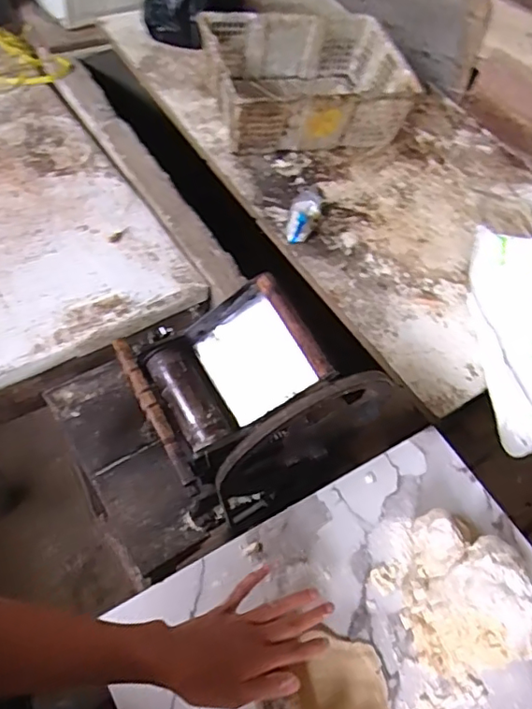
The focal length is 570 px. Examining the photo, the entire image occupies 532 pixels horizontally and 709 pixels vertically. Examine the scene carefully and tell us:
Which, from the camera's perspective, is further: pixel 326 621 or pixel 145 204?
pixel 145 204

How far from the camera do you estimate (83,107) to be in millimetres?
1384

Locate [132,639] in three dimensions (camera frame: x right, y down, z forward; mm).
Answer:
(-111, 237, 475)

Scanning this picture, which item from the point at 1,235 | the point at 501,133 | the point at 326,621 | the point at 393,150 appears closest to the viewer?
the point at 326,621

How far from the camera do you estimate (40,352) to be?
1.017 metres

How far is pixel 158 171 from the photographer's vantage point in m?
1.328

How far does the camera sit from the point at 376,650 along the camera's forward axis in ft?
1.999

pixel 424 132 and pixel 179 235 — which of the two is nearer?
pixel 179 235

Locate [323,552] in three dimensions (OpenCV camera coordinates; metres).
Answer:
(0.067, 0.230, 0.661)

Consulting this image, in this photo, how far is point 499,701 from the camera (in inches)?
23.57

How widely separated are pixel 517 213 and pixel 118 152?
37.85 inches

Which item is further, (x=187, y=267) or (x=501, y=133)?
(x=501, y=133)

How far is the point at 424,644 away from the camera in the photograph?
61.1 centimetres

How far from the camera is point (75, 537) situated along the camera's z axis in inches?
54.52

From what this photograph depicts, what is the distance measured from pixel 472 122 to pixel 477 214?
370 mm

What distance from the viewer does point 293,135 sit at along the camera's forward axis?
1.342 meters

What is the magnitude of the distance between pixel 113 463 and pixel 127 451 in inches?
1.18

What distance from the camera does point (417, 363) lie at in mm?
1086

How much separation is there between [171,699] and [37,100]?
1.378 metres

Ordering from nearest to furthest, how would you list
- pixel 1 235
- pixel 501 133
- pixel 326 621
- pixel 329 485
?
pixel 326 621
pixel 329 485
pixel 1 235
pixel 501 133

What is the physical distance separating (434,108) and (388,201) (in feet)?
1.444

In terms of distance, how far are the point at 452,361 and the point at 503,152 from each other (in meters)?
0.788

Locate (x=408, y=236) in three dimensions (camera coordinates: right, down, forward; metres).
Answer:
(0.328, -0.273, 1.311)
